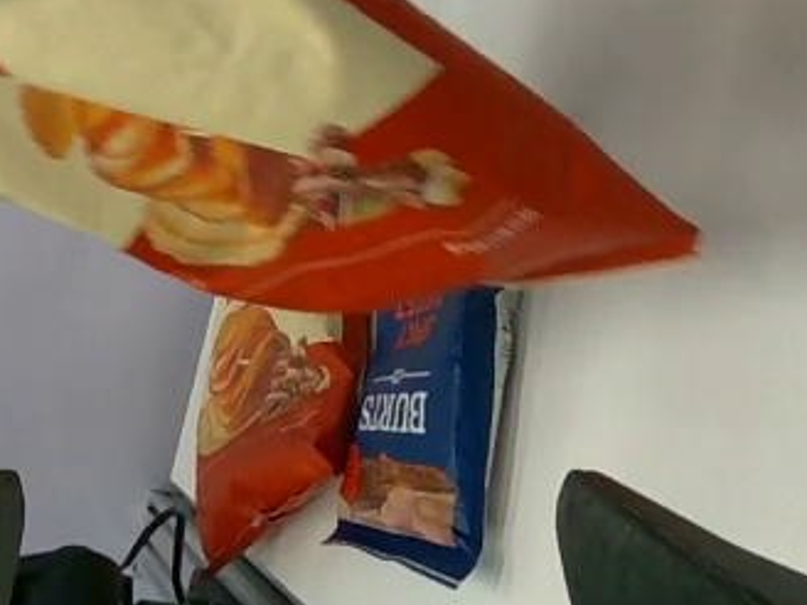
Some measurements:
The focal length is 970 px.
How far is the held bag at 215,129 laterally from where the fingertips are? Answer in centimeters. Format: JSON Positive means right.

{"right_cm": -1.8}

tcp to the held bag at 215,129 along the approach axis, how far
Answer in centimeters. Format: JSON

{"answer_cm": 11.6}

